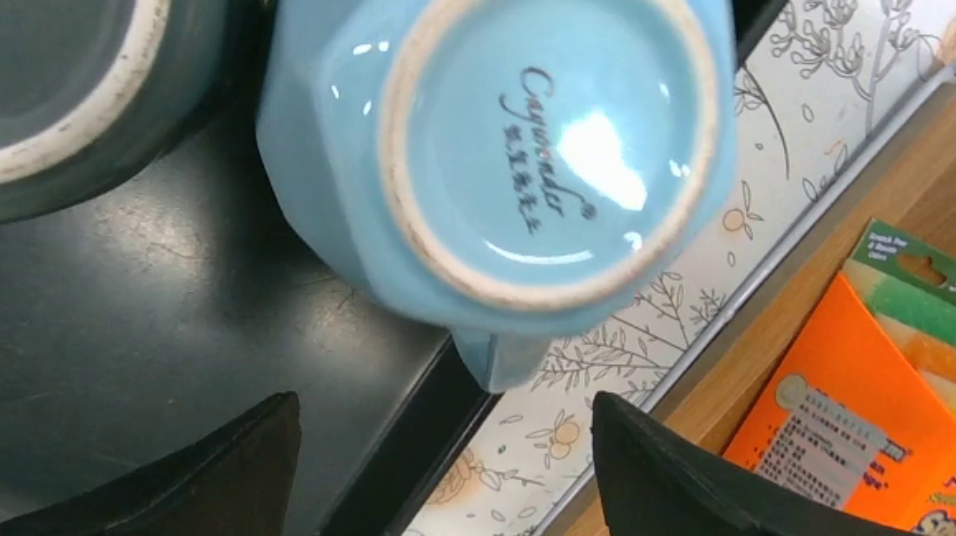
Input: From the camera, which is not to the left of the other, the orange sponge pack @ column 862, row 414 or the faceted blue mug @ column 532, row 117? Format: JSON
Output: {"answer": "the orange sponge pack"}
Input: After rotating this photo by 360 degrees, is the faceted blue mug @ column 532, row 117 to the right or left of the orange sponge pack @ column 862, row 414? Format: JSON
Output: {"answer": "left"}
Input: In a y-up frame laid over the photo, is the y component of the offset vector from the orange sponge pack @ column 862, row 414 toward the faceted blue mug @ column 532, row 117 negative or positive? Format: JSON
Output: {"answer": "positive"}
